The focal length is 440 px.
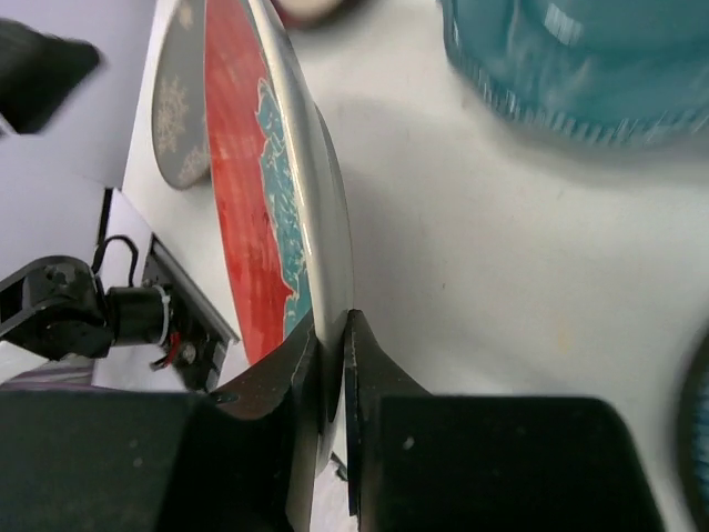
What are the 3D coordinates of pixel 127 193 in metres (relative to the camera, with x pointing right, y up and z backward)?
(-0.333, 0.105, -0.633)

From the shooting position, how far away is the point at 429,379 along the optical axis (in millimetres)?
225

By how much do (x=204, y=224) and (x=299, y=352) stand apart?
0.36 metres

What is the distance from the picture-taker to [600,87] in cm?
15.7

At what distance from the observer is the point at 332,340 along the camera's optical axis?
4.63 inches

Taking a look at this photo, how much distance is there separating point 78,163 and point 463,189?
63.4cm

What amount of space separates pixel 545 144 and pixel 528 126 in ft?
0.04

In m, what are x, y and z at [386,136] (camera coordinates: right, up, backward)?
(0.019, 0.076, -0.257)

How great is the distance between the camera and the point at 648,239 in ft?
0.52

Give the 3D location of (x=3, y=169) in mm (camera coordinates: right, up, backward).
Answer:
(-477, 131, -585)

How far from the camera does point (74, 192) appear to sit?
0.65 m

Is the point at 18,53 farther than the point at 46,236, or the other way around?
the point at 46,236

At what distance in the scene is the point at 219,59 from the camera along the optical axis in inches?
8.54

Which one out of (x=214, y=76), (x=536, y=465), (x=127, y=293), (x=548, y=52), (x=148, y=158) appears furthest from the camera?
(x=148, y=158)

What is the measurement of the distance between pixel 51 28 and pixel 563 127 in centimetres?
65.8

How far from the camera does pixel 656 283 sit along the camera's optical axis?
15.5cm

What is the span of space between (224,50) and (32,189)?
1.871 feet

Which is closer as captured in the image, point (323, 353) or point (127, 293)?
point (323, 353)

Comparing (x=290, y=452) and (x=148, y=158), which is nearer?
(x=290, y=452)

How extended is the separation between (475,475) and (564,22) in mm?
201

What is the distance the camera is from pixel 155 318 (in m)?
0.45

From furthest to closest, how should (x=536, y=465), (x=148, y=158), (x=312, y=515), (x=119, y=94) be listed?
(x=119, y=94) > (x=148, y=158) > (x=312, y=515) > (x=536, y=465)

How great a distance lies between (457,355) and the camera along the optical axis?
0.21 metres
